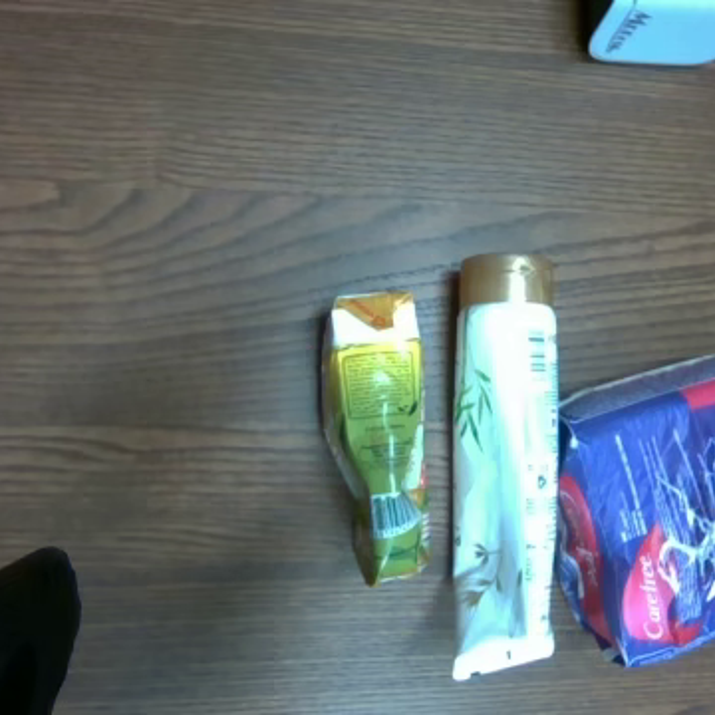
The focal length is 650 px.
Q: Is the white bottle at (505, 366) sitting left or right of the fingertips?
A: right
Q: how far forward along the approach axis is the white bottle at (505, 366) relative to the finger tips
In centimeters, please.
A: around 20.4 cm
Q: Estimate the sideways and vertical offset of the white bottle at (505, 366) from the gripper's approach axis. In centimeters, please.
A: 4.9 cm right, 6.6 cm down
